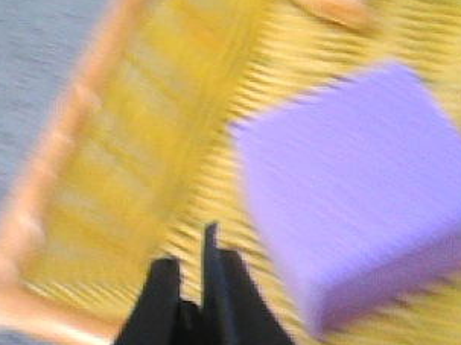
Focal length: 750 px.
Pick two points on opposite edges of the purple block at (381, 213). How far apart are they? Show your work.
Physical span ≈ 7.6 cm
Endpoints: (319, 89), (421, 291)
Span in the image = √((421 − 319)² + (291 − 89)²) = 226 px
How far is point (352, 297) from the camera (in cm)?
23.0
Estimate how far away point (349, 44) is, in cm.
33.2
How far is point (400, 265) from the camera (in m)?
0.224
